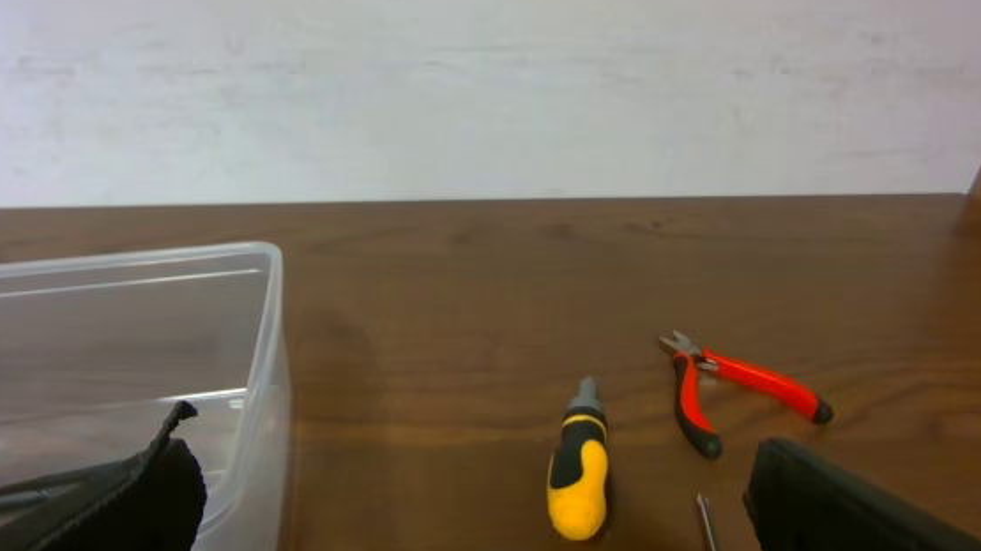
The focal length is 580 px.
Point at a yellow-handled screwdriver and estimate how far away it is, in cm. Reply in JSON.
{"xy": [575, 475], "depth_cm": 26.6}
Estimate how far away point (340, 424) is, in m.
0.337
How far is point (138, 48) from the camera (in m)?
0.524
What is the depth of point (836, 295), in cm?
44.7
